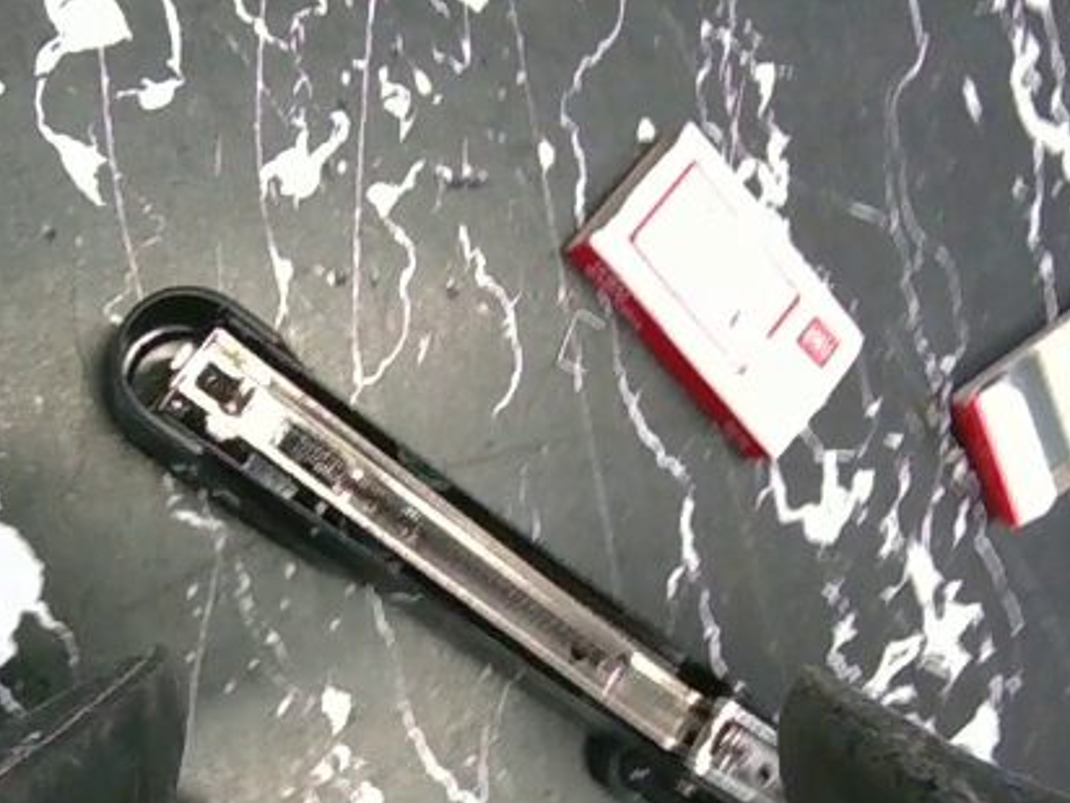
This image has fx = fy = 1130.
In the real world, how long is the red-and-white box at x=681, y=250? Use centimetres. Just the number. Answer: 7.1
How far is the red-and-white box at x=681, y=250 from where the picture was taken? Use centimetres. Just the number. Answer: 24.8
